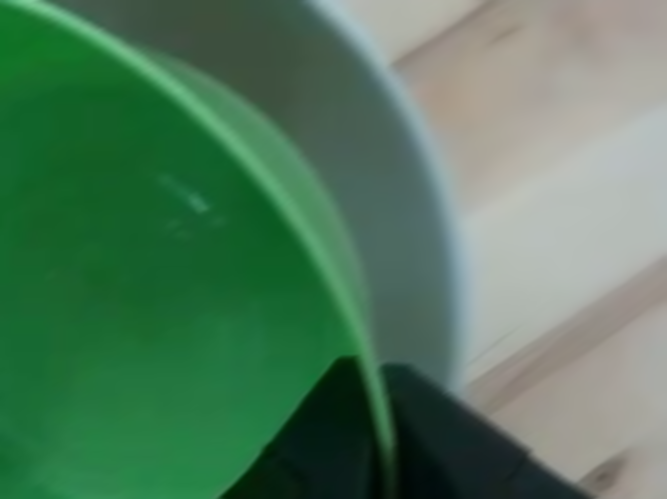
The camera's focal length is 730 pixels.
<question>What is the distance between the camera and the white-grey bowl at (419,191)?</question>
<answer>Around 0.157 meters</answer>
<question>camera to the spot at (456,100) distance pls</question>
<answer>Around 0.235 meters</answer>
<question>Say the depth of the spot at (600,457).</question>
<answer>Around 0.234 meters</answer>
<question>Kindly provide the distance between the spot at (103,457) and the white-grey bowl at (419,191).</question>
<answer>Around 0.084 meters</answer>
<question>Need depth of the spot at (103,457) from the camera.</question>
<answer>Around 0.139 meters</answer>
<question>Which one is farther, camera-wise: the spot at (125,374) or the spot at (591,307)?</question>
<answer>The spot at (591,307)</answer>
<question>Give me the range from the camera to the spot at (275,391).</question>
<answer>Around 0.132 meters</answer>
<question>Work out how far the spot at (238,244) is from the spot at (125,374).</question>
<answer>Around 0.034 meters</answer>
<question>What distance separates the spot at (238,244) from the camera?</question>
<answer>Around 0.129 meters</answer>
